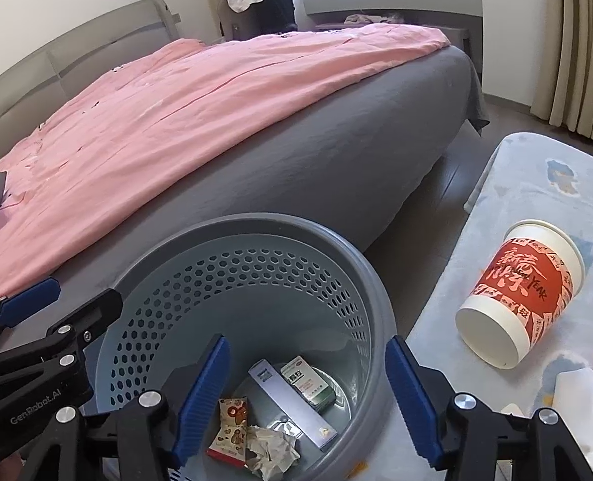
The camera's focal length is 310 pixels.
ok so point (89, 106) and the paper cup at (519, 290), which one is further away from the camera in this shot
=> Point (89, 106).
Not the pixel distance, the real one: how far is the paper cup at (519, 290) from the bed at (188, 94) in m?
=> 0.518 m.
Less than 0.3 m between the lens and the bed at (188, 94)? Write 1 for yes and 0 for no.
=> 0
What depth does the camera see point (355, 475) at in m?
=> 0.134 m.
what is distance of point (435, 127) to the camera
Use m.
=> 0.683 m.
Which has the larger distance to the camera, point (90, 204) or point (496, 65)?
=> Point (496, 65).
